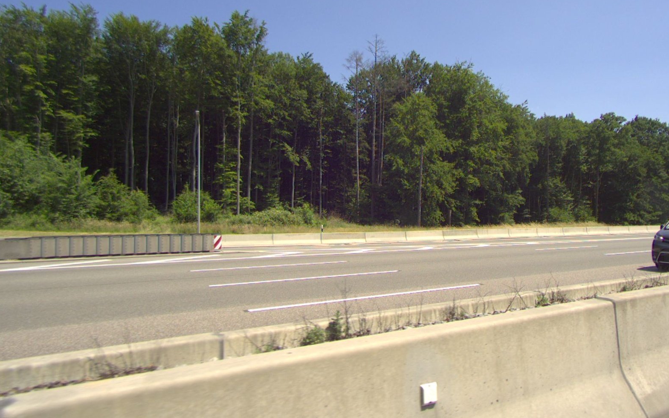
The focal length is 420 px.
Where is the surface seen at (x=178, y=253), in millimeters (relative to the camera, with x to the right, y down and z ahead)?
(-7226, 1996, 19888)

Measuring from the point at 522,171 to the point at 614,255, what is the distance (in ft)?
213

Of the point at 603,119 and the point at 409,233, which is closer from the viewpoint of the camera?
the point at 409,233

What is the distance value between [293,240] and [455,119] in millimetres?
43897

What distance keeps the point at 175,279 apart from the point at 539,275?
9902 mm

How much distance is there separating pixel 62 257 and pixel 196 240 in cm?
554

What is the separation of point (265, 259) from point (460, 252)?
8.77 metres

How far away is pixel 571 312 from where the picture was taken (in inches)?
110

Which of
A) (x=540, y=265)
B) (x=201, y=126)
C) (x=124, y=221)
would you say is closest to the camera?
(x=540, y=265)

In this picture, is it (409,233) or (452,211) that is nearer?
(409,233)

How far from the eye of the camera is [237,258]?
55.9ft

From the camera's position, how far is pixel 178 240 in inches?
820

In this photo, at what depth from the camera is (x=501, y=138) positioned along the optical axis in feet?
213

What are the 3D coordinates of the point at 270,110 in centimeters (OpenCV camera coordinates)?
(-999, -1494, 6664)

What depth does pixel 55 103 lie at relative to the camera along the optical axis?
207 feet

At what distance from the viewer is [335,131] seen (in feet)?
261

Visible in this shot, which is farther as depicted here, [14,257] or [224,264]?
[14,257]

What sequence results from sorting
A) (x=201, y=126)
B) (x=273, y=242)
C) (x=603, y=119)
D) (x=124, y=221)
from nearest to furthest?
(x=273, y=242)
(x=124, y=221)
(x=201, y=126)
(x=603, y=119)

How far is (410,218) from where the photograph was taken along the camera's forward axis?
56945 millimetres

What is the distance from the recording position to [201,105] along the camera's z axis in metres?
69.1

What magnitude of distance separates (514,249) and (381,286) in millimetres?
13104

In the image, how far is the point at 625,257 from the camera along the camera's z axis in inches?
622

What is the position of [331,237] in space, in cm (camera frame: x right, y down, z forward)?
(-14, 202, 3116)
